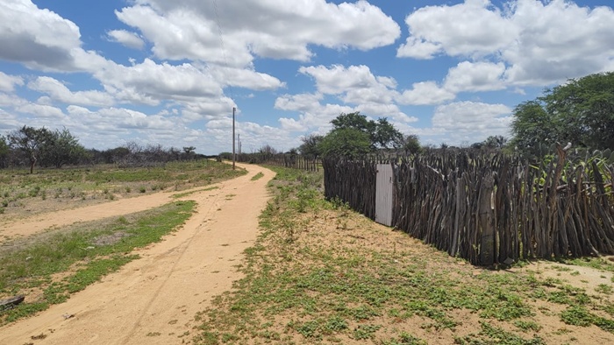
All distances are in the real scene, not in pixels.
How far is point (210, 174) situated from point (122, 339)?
30.7m

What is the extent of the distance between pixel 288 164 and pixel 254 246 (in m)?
39.9

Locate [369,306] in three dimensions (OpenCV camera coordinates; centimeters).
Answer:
(72, 154, 432)

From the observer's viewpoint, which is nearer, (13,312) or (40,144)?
(13,312)

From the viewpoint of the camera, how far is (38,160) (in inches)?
1861

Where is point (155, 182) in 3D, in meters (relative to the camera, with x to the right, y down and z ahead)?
(-10.56, 0.70, 26.47)

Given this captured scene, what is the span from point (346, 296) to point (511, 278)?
2264mm

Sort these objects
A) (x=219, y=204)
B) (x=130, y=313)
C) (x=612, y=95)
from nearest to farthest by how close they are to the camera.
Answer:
(x=130, y=313) → (x=219, y=204) → (x=612, y=95)

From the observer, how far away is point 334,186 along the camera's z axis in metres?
14.0

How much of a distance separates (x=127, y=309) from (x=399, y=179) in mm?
6106

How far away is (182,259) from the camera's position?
7.17 metres

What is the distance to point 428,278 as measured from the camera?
518cm

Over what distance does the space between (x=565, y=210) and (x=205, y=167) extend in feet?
146

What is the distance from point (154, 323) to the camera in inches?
171

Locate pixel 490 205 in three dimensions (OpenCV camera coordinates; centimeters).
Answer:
(274, 49, 566)

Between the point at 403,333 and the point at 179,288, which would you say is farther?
the point at 179,288

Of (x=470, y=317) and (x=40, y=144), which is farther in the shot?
(x=40, y=144)

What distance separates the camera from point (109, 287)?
570cm

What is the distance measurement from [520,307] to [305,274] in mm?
2811

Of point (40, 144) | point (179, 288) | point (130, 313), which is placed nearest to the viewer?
point (130, 313)

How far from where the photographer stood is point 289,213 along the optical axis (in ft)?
38.2

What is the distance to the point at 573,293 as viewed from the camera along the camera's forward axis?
4402mm

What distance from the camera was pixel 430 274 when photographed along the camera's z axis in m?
5.35
